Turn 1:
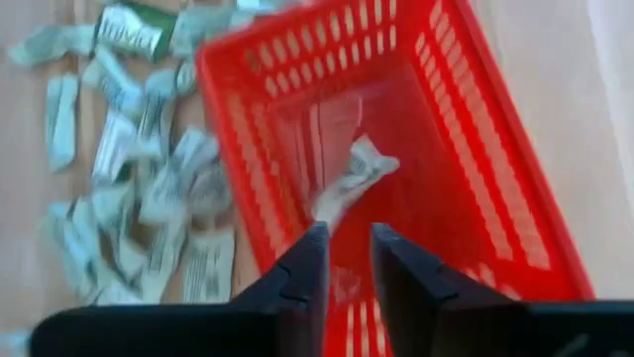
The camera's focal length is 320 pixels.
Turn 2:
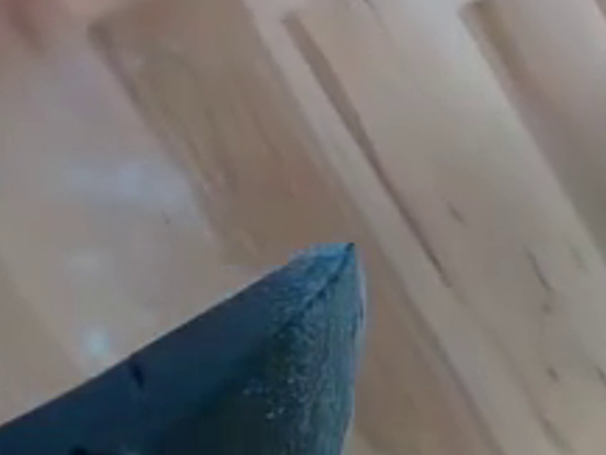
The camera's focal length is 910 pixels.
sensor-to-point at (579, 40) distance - 27.3 centimetres
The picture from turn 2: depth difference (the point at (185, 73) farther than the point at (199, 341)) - 16.4 centimetres
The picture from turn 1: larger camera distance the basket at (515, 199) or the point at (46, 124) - The point at (46, 124)
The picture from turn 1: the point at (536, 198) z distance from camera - 12.1 centimetres
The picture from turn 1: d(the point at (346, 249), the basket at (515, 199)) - 8.6 centimetres
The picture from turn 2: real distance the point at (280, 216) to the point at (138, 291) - 3.9 centimetres
